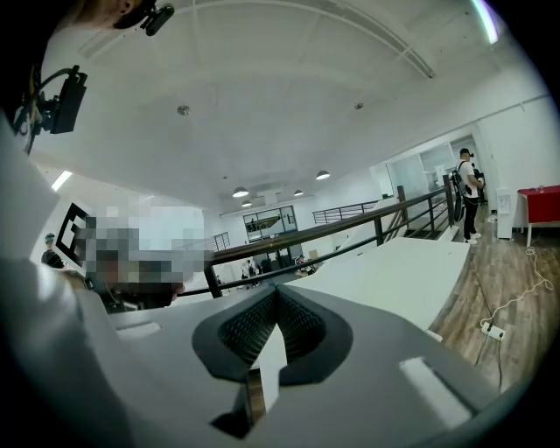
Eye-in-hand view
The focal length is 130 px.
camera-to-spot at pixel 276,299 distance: 0.10 m.
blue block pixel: No blue block in this image.
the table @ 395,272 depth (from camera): 0.51 m.
